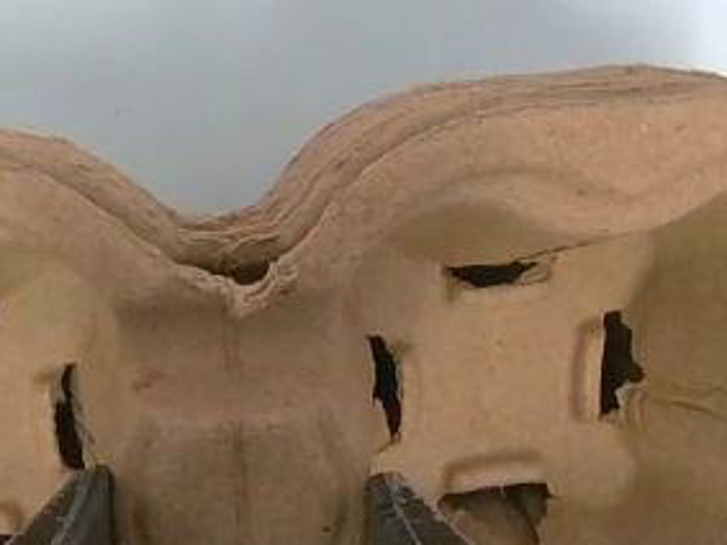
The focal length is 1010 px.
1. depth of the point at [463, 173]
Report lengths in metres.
0.138 metres.
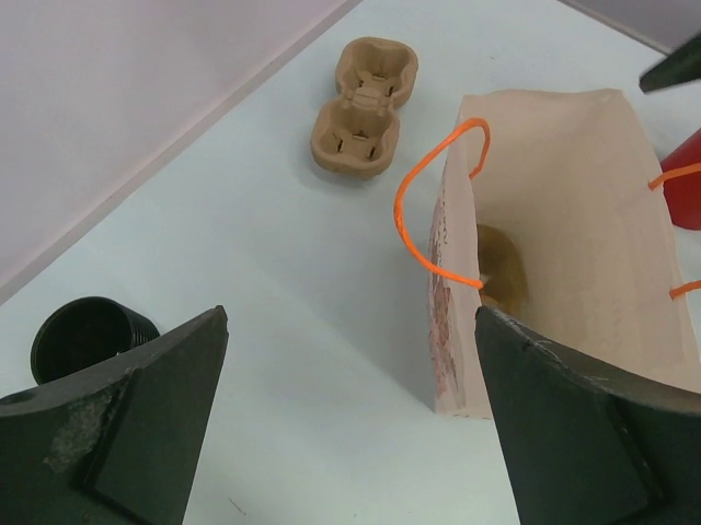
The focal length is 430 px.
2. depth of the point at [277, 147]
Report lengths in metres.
0.605 metres.
